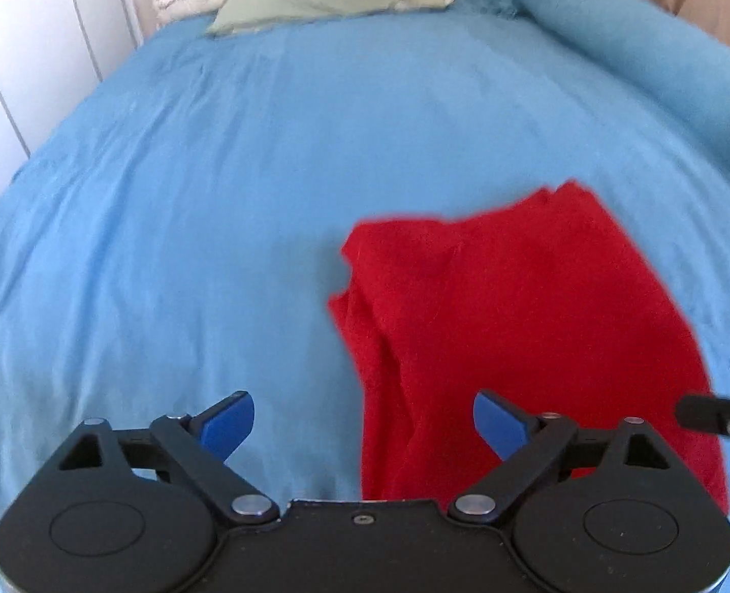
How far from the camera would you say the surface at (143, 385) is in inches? 8.0 in
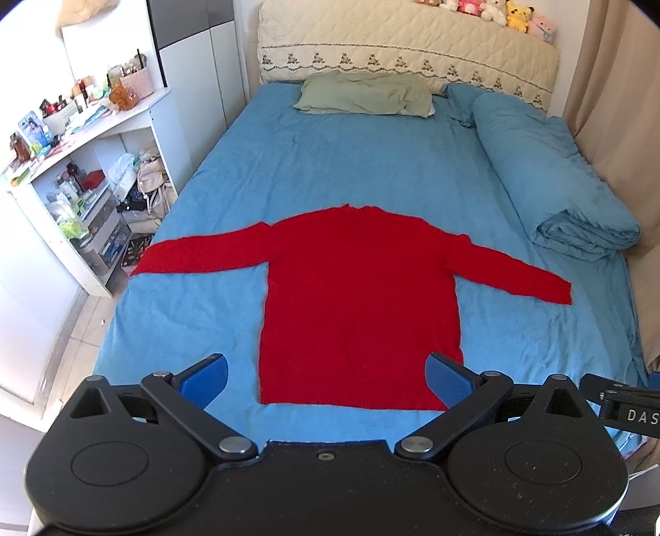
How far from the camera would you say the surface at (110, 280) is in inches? 46.4 in
